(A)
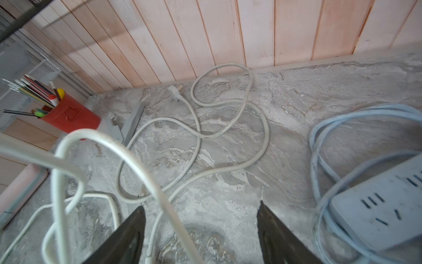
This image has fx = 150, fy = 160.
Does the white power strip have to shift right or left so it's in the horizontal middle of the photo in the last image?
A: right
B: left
B
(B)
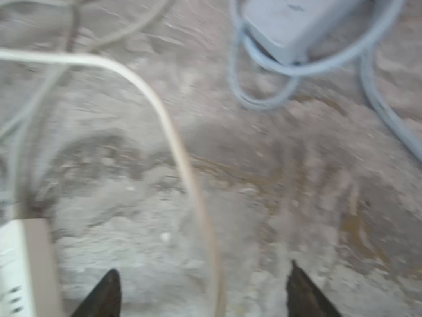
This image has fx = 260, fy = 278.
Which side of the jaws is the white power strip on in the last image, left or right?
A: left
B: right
A
